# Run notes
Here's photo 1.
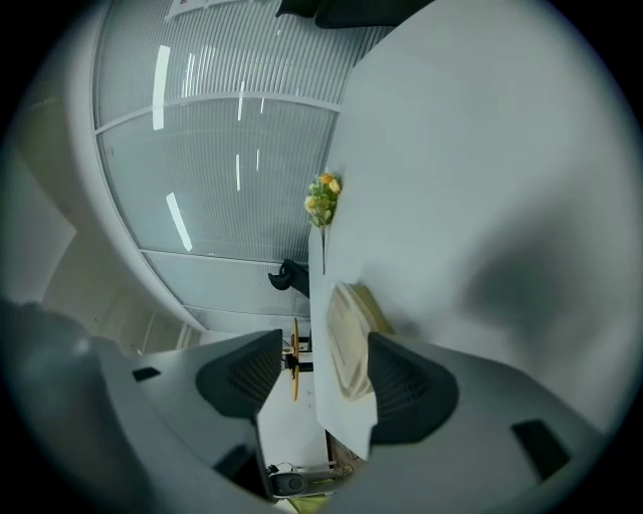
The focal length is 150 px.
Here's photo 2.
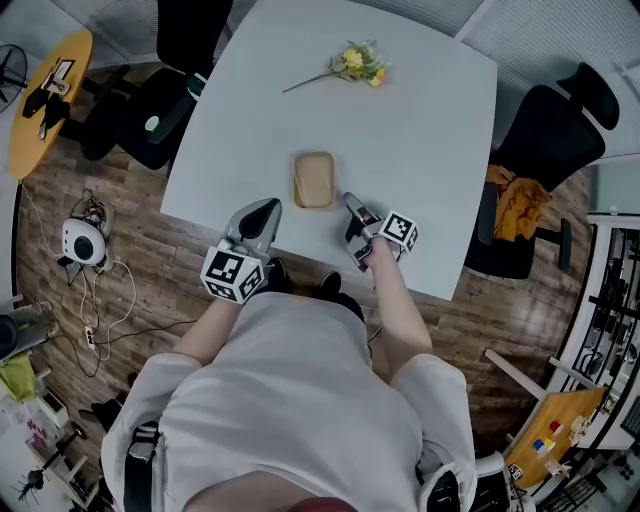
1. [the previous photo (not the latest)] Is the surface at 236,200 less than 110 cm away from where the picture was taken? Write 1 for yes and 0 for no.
1
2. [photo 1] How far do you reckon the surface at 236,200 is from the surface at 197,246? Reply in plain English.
About 56.8 cm.
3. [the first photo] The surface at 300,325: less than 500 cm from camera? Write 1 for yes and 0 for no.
1
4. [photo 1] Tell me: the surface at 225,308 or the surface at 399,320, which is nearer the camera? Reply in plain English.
Should be the surface at 399,320.
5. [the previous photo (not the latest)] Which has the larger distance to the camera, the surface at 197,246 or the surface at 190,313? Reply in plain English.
Probably the surface at 190,313.
